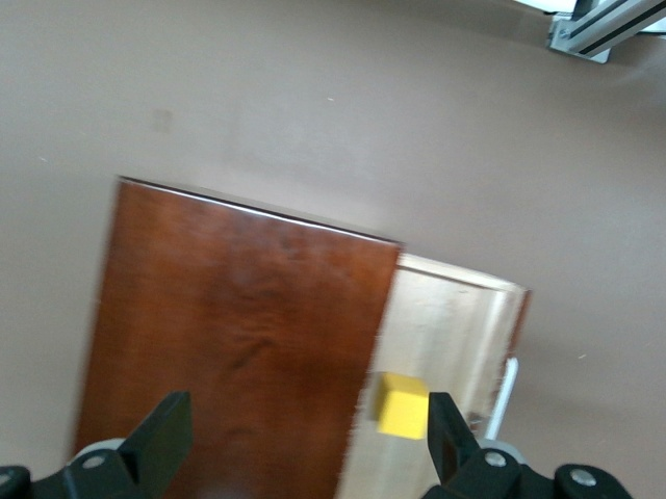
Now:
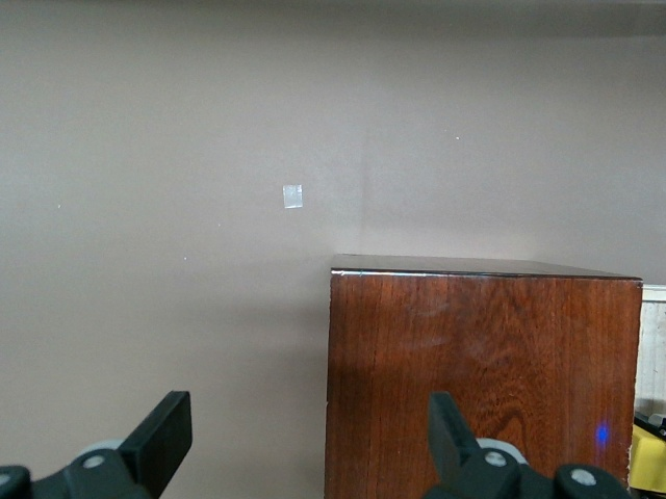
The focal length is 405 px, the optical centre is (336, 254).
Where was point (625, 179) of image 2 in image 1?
[478, 173]
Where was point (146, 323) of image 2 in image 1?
out of view
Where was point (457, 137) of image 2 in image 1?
[330, 99]
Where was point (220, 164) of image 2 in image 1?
[93, 73]
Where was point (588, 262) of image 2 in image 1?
[428, 243]
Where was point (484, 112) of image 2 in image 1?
[360, 80]
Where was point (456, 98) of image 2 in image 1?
[336, 60]
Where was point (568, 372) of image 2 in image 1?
[322, 315]
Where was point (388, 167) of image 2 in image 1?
[259, 113]
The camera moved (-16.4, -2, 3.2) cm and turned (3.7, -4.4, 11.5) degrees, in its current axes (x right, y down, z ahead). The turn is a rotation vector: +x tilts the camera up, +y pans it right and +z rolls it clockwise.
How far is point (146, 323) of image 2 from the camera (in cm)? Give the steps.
In image 1: out of view, so can't triangulate
Depth: about 54.6 cm
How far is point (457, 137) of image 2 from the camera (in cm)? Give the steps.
In image 1: (330, 99)
Lens distortion: small
Without the rotation = (330, 99) rotated by (-3.7, 4.4, -11.5) degrees = (333, 129)
Disparity in x = 333 - 457 = -124 px
Pixels from centre = 333 - 336 = -3 px
Depth = (focal length * move right - pixels from centre * move ahead) / disparity = (405 * (-16.4) - (-3) * 3.2) / (-124) = (-6642 - (-9.6)) / (-124) = -6632.4 / (-124) = 53.5 cm
